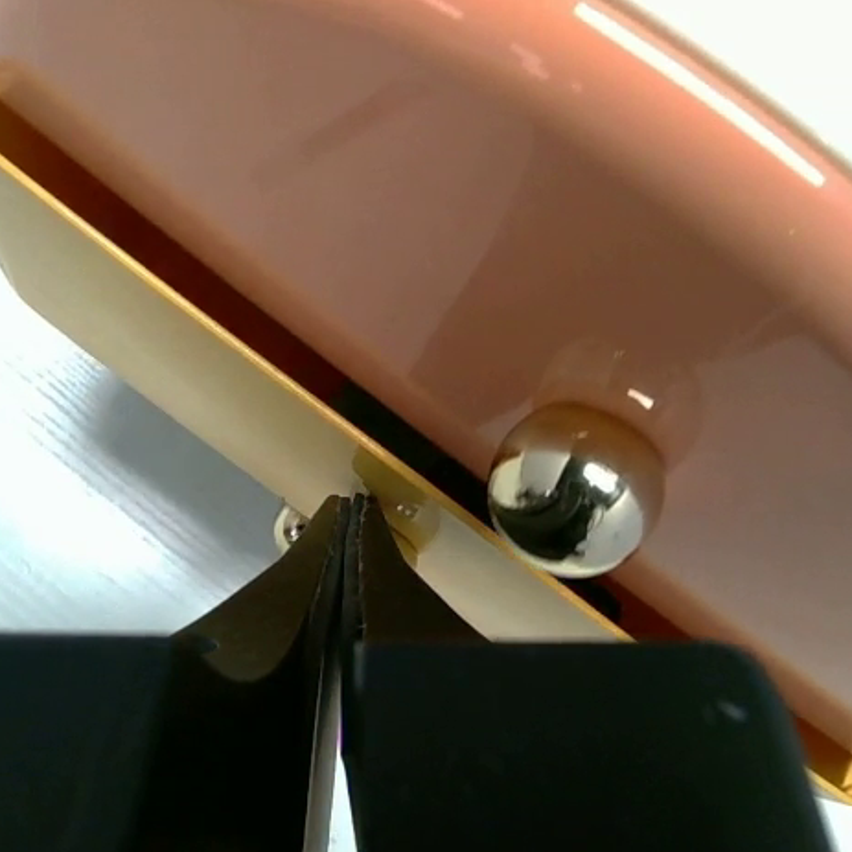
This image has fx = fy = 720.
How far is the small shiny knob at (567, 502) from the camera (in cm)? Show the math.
Actual size: about 2.4 cm
Endpoints: (536, 566), (611, 416)
Size in pixels = sqrt((611 - 536)^2 + (566 - 416)^2) = 168 px
Distance from the camera = focal length * actual size / size in pixels = 720 * 2.4 / 168 = 10.3 cm
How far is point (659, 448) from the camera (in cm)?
9.8
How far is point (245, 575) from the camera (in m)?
0.284
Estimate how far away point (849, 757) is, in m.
0.143
